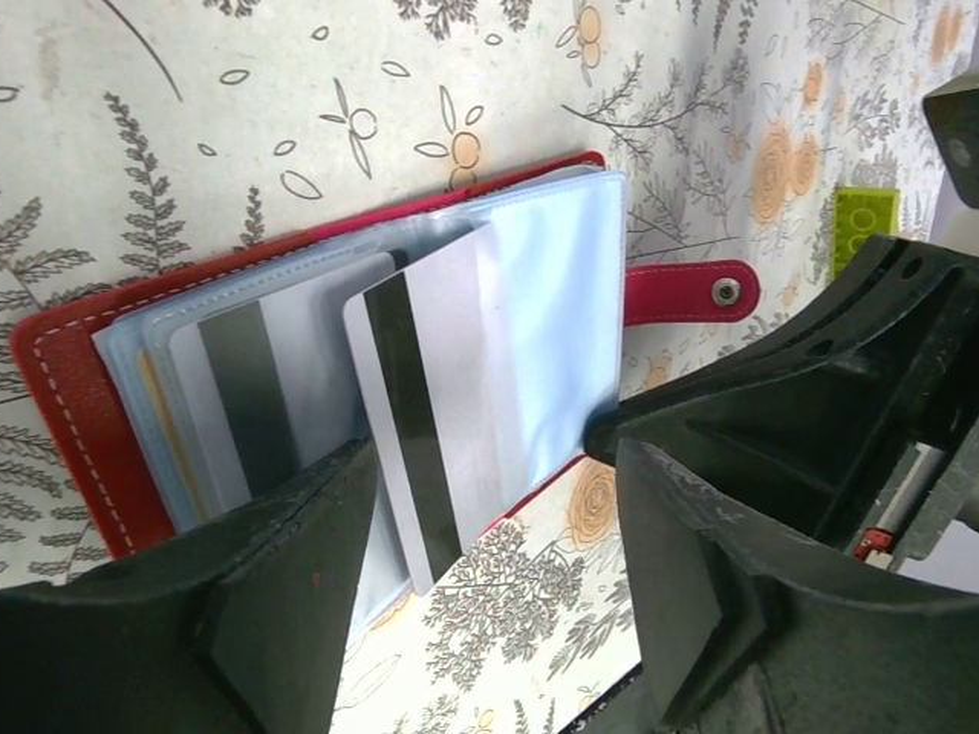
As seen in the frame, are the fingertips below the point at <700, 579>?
no
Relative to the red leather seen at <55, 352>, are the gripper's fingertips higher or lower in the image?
lower
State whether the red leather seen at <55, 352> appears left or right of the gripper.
left
